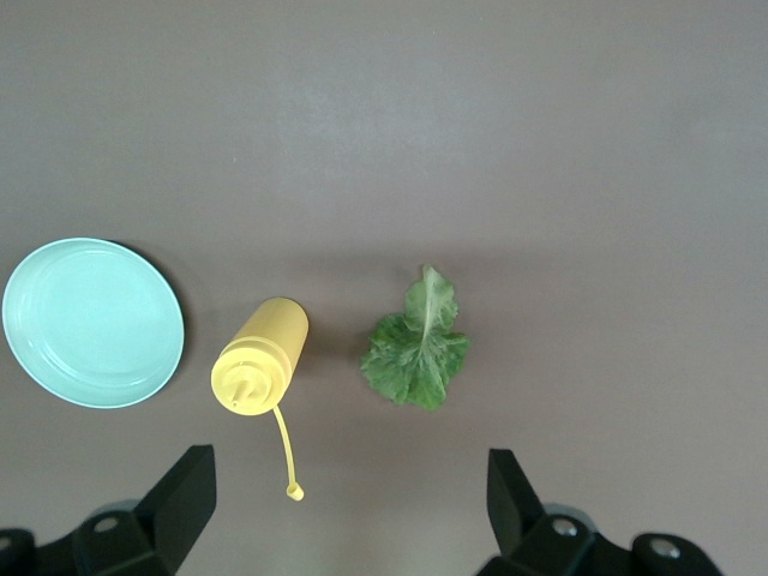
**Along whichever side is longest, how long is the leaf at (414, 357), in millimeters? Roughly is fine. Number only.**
153

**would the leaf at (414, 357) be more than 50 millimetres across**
Yes

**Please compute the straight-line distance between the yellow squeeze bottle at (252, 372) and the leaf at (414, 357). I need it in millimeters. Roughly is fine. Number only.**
215

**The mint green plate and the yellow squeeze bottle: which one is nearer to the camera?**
yellow squeeze bottle

